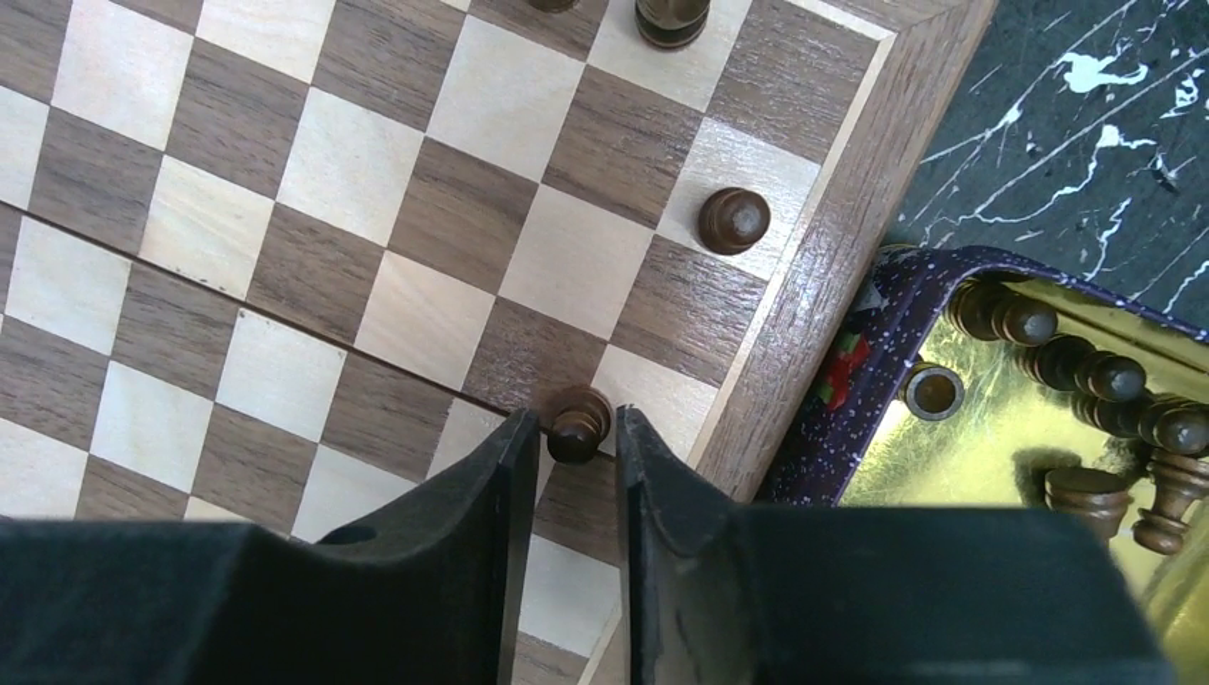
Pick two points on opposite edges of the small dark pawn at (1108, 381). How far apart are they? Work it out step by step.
Physical size ≈ 1.1 cm
Edge pixels: (1103, 399), (1117, 355)
Apparent size = √((1117 - 1103)² + (399 - 355)²) = 46 px
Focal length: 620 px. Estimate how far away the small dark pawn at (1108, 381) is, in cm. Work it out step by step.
Distance from the camera = focal length · physical size / apparent size = 620 · 1.1 / 46 = 14.8 cm
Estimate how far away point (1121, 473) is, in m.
0.177
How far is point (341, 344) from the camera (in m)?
0.162
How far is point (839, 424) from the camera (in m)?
0.140
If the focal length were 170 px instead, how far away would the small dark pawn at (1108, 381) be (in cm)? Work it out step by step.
Distance from the camera = focal length · physical size / apparent size = 170 · 1.1 / 46 = 4.1 cm
